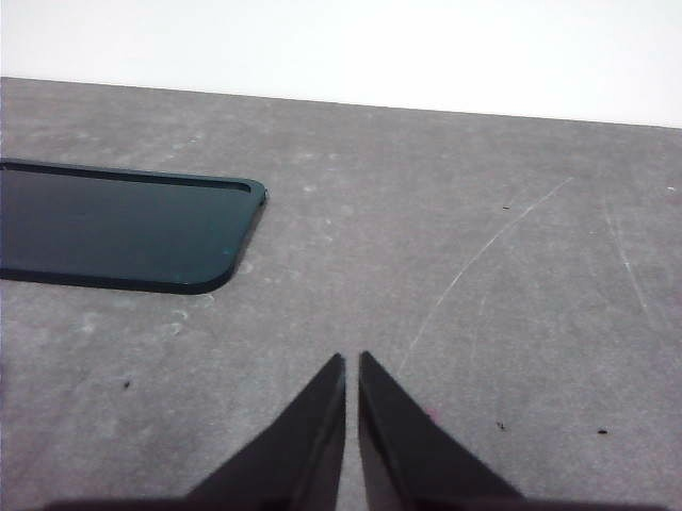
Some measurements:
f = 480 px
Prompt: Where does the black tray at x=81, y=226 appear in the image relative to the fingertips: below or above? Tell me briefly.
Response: The black tray at x=81, y=226 appears above the fingertips in the image.

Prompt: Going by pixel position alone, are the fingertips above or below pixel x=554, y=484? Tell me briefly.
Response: The fingertips appear above pixel x=554, y=484 in the image.

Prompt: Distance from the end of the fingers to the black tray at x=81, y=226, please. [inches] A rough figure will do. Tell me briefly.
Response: My estimate: 13 in.

